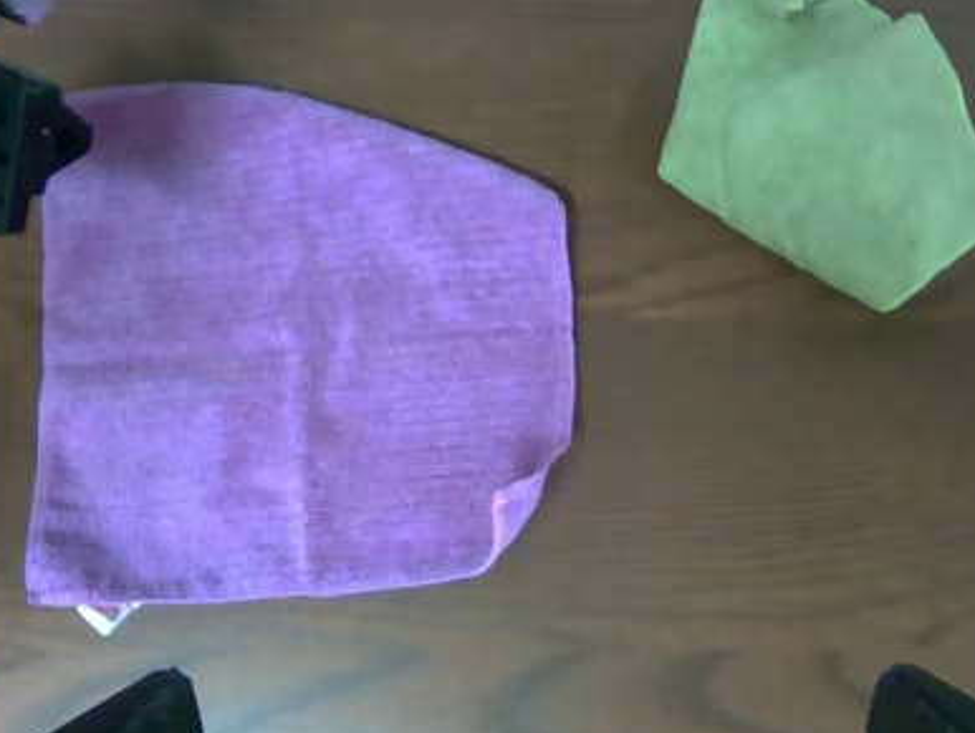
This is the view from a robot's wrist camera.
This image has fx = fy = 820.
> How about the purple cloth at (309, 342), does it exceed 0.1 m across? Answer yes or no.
Yes
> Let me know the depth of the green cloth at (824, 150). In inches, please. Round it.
The camera is separated from the green cloth at (824, 150) by 18 in.
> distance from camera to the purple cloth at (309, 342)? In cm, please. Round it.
The camera is separated from the purple cloth at (309, 342) by 45 cm.
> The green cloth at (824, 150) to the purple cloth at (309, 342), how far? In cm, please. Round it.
Taking depth into account, the green cloth at (824, 150) and the purple cloth at (309, 342) are 30 cm apart.
